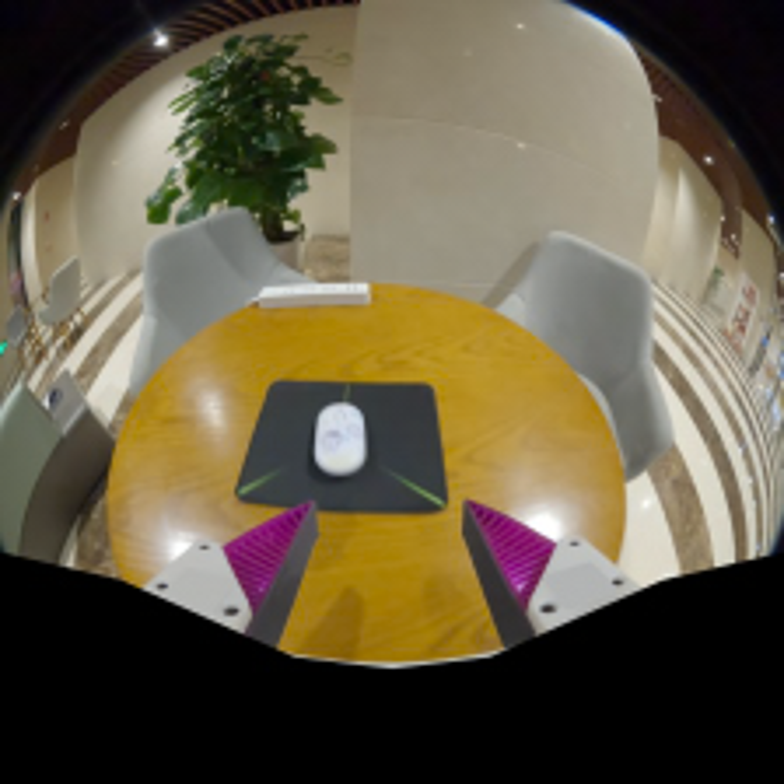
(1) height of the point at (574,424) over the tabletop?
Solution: 0.0 cm.
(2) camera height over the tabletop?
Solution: 31.9 cm.
